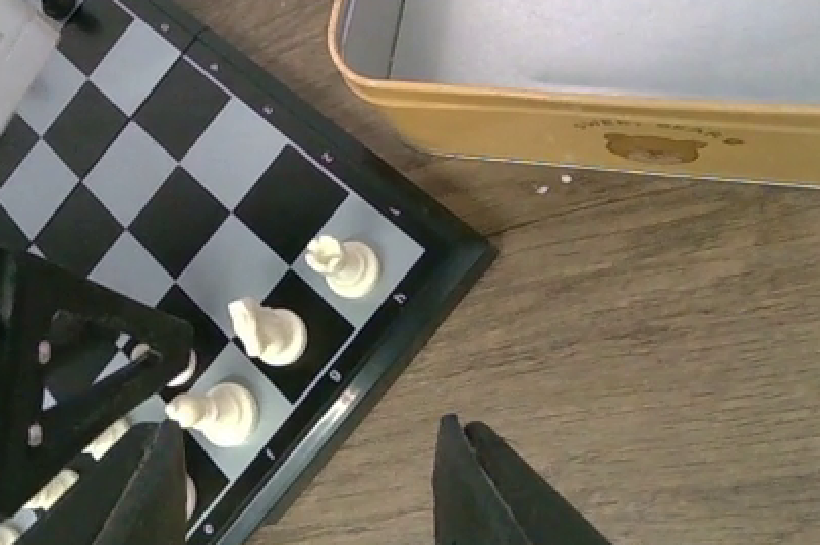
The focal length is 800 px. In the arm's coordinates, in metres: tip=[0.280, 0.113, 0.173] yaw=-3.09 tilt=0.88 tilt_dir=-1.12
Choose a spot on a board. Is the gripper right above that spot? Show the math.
Board: pixel (157, 165)
Where the gripper would land: (540, 474)
Error right in the picture ~ -0.127 m
Error up in the picture ~ 0.110 m
Picture right, in the arm's axes = (cos(yaw), sin(yaw)) = (cos(-3.09), sin(-3.09)) = (-0.999, -0.052)
Picture up, in the arm's axes = (-sin(yaw), cos(yaw)) = (0.052, -0.999)
Move = error right * picture right + error up * picture up = -0.127 * (-0.999, -0.052) + 0.110 * (0.052, -0.999) = (0.133, -0.103) m
New position = tip + move = (0.280, 0.113) + (0.133, -0.103) = (0.413, 0.010) m
Length of the move = sqrt(0.133**2 + (-0.103)**2) = 0.168 m
Lined up (within 0.02 m)? 0.168 >= 0.02, so no
